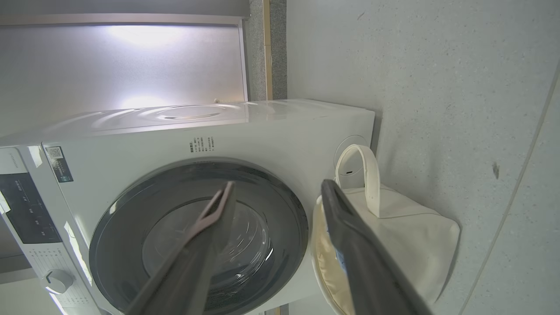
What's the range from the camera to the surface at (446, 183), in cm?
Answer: 42.1 cm
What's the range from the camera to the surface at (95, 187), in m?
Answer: 0.384 m
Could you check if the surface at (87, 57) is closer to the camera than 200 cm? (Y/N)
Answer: Y
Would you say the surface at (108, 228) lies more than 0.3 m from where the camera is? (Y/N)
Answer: Y
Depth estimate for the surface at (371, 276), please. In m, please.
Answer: 0.063 m
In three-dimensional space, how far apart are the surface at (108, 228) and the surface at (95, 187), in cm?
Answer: 7.8 cm
